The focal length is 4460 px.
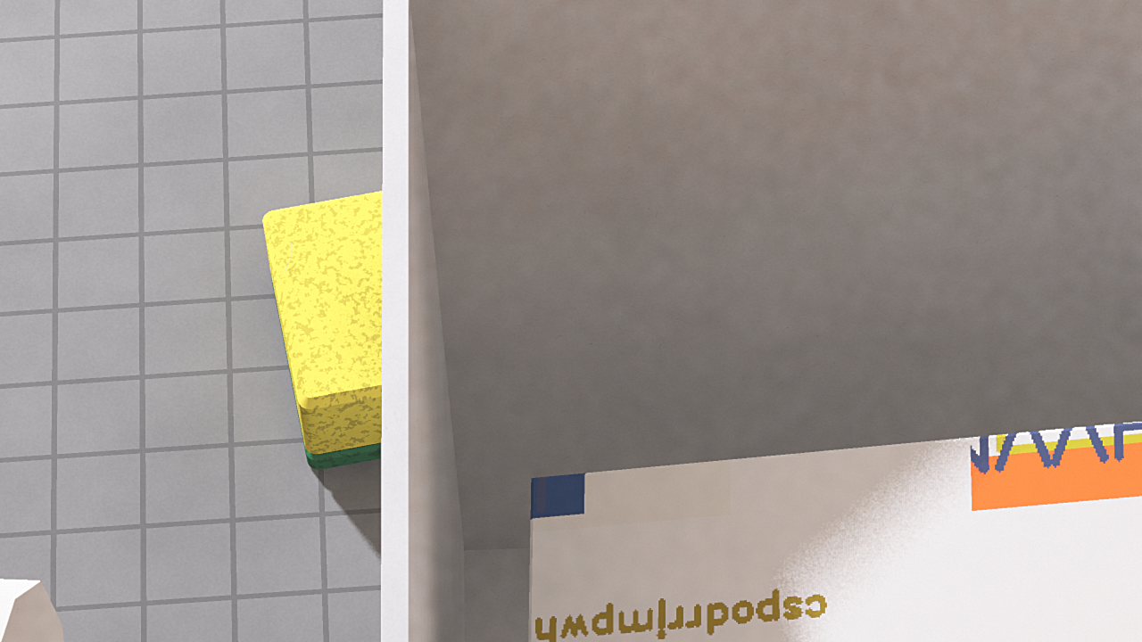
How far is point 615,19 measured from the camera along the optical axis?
0.890 m

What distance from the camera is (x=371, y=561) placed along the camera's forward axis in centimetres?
106.1

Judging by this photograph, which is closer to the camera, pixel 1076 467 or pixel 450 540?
pixel 1076 467

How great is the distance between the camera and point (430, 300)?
36.52 inches

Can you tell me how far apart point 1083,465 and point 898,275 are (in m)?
0.113

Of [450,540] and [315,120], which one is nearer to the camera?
[450,540]

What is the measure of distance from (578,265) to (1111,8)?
137mm

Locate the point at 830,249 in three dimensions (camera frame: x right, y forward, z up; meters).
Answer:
(0.056, 0.958, 0.015)

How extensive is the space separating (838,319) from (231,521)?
172mm

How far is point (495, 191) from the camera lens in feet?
3.077

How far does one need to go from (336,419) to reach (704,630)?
0.204 metres

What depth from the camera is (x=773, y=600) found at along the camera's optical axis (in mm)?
873

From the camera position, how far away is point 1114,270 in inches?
38.07

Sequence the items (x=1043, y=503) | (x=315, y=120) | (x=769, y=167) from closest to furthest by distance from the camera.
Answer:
(x=1043, y=503) → (x=769, y=167) → (x=315, y=120)

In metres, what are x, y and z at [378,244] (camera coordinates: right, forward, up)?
(-0.046, 1.076, 0.018)

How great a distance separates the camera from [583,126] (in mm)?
920

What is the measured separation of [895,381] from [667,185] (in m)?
0.093

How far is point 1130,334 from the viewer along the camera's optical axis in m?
0.988

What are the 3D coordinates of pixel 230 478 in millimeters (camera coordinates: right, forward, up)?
(-82, 1075, -38)

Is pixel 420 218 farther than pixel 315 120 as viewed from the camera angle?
No

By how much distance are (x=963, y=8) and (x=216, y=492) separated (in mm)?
267

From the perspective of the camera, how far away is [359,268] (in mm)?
1072

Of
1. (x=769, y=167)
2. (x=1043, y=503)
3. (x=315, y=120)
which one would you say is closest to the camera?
(x=1043, y=503)
